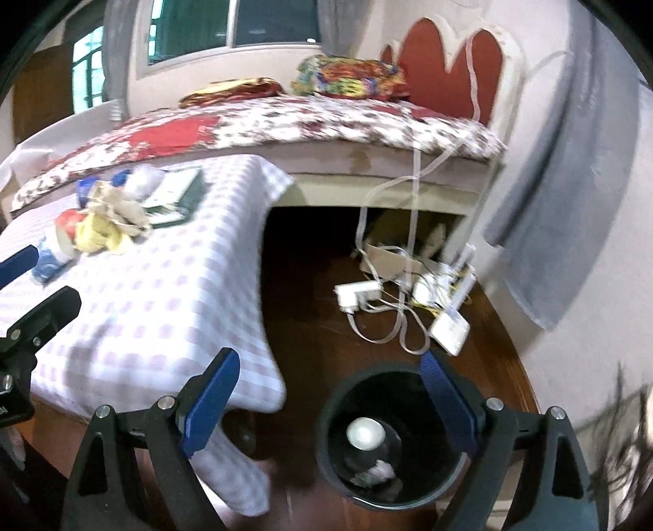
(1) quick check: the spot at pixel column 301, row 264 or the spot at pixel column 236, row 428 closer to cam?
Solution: The spot at pixel column 236, row 428
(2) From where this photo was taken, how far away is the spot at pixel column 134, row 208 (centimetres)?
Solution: 24.8 centimetres
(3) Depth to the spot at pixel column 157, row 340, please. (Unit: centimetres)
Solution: 16.7 centimetres
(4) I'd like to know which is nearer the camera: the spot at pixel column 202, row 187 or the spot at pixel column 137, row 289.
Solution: The spot at pixel column 137, row 289
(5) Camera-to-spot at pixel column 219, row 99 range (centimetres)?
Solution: 88.3 centimetres
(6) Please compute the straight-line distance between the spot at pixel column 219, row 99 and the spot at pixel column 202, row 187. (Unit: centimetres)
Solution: 95.3 centimetres
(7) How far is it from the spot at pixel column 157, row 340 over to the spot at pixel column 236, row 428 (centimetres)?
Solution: 34.0 centimetres
